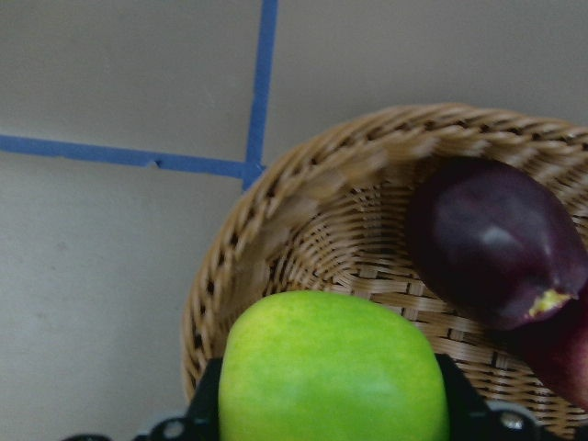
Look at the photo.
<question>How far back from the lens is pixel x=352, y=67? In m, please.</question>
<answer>That's 0.265 m.</answer>
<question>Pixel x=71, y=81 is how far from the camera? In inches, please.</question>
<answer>I'd say 10.1 in.</answer>
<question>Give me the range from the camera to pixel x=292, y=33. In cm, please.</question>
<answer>Roughly 26.1 cm.</answer>
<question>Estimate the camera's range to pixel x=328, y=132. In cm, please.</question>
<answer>Somewhere near 19.6 cm.</answer>
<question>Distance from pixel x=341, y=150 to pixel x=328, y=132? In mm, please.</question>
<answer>Around 10 mm, point to point.</answer>
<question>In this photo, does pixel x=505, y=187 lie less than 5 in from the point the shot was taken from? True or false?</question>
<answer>False</answer>
